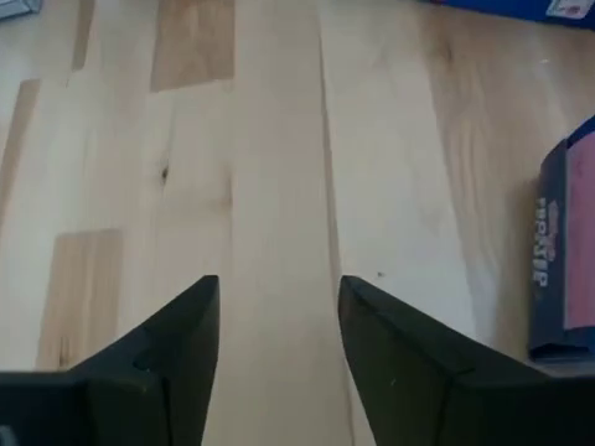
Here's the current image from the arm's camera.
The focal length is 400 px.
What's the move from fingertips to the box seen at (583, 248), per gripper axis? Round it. Right: 0.08 metres, up: 0.01 metres, forward: 0.00 metres
